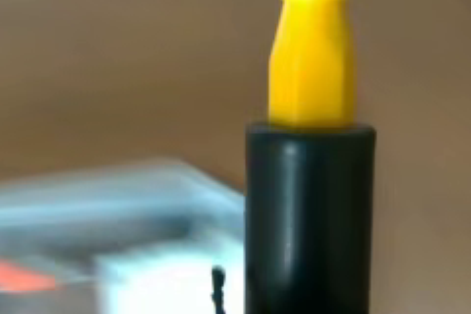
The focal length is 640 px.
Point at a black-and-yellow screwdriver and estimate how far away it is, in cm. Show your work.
Position in the image: (309, 148)
Edge pixels: (249, 139), (374, 141)
Span in the image = sqrt((374 - 249)**2 + (141 - 139)**2) = 125 px
Real span ~ 1.6 cm
Depth = focal length * real span / span in the image = 640 * 1.6 / 125 = 8.2 cm
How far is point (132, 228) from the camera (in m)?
0.355
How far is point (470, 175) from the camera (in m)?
0.298
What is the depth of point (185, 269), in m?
0.341
